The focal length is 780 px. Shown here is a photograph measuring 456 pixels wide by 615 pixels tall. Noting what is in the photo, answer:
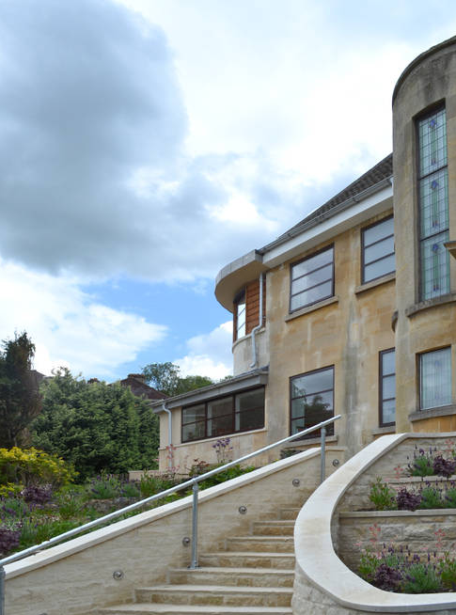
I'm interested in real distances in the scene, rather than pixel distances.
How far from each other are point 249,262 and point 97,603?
12.7m

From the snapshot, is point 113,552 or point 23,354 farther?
point 23,354

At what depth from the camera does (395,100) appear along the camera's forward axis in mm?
13977

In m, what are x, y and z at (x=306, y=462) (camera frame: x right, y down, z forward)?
(1.13, 2.22, 11.15)

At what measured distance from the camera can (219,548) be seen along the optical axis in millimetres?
9717

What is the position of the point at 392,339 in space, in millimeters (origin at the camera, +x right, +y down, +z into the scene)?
(3310, 653, 15636)

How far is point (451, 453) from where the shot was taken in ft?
33.2

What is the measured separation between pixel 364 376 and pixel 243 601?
8708mm

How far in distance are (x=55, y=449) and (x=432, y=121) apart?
66.9 feet

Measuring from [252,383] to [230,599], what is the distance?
11.7 meters

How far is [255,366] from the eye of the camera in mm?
20206

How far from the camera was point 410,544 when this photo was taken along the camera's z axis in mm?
8268

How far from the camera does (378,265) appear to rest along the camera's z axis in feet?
54.3

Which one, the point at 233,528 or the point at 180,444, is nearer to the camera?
the point at 233,528

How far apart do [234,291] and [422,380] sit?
10.9m

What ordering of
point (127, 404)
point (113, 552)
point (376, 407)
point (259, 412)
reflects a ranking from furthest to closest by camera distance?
point (127, 404) → point (259, 412) → point (376, 407) → point (113, 552)

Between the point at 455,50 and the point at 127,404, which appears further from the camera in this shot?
the point at 127,404

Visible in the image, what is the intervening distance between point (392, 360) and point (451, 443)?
17.4ft

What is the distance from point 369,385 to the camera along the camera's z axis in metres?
16.0

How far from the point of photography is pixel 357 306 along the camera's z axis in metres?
16.9

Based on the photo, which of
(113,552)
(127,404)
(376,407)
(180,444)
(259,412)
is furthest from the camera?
(127,404)

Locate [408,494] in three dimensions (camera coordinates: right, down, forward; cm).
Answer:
(202, 209, 870)

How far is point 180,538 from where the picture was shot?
367 inches
